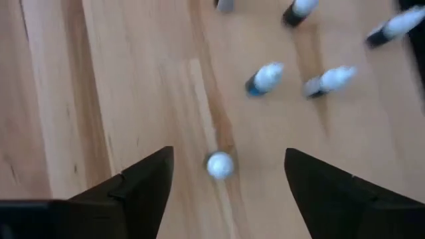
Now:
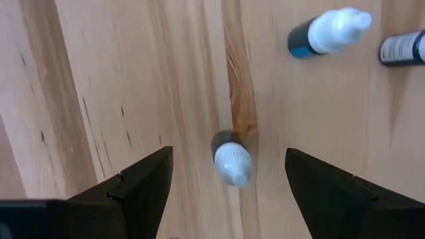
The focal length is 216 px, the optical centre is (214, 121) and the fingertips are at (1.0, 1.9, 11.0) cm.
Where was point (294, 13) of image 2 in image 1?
[246, 72]
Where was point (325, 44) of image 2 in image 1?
[264, 84]
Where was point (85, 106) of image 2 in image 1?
[110, 143]
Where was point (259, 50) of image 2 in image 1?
[228, 95]
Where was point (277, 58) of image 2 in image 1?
[241, 99]
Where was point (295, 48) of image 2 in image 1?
[250, 91]
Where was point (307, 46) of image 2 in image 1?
[254, 89]
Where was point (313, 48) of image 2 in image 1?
[258, 89]
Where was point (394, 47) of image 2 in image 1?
[309, 85]
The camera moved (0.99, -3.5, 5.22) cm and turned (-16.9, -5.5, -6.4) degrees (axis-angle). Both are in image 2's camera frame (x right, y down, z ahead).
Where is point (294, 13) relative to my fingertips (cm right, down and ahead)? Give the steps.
Match in image 1: (246, 72)
Lens distortion: small
Corrected for the turn = (246, 72) rotated by (16.9, 5.5, 6.4) degrees = (283, 2)
Parallax in x = 283 - 294 = -11 px
Pixels from centre = 283 - 214 = 69 px
Depth = (focal length · move right - pixels from centre · move ahead) / parallax = (216 · 0.99 - 69 · 5.22) / (-11) = (213.84 - 360.18) / (-11) = -146.34 / (-11) = 13.3 cm
Right of the camera = (x - centre x) · depth / focal length = (294 - 214) · 13.3 / 216 = 4.9 cm
Down from the camera = (y - centre y) · depth / focal length = (13 - 121) · 13.3 / 216 = -6.7 cm
From the fingertips = (right, down, depth) - fingertips = (4.9, -6.7, 13.3) - (1.0, 1.9, 11.0) = (3.9, -8.6, 2.3) cm
If I closed now, would that point be between the fingertips? no
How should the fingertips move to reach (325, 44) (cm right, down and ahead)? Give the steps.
Match in image 1: (264, 84)
Lens distortion: small
Corrected for the turn = (264, 84) rotated by (16.9, 5.5, 6.4) degrees = (301, 19)
Parallax in y = 19 - 44 = -25 px
Pixels from centre = 19 - 121 = -102 px
Depth = (focal length · move down - pixels from centre · move ahead) / parallax = (216 · (-3.5) - (-102) · 5.22) / (-25) = (-756 - (-532.44)) / (-25) = -223.56 / (-25) = 8.9 cm
Right of the camera = (x - centre x) · depth / focal length = (325 - 214) · 8.9 / 216 = 4.6 cm
Down from the camera = (y - centre y) · depth / focal length = (44 - 121) · 8.9 / 216 = -3.2 cm
From the fingertips = (right, down, depth) - fingertips = (4.6, -3.2, 8.9) - (1.0, 1.9, 11.0) = (3.6, -5.1, -2.1) cm
If I closed now, would that point be between the fingertips? no
